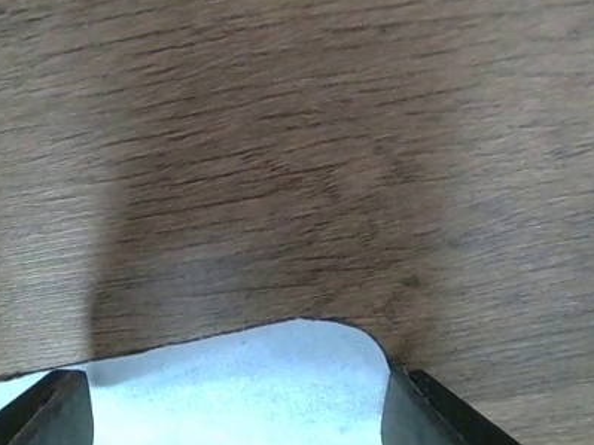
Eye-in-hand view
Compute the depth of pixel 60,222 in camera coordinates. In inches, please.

3.5

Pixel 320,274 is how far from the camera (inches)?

3.7

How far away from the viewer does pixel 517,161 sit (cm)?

8.6

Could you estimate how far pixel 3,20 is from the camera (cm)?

7.5

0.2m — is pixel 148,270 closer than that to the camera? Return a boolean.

true

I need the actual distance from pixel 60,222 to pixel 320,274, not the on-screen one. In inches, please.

1.6

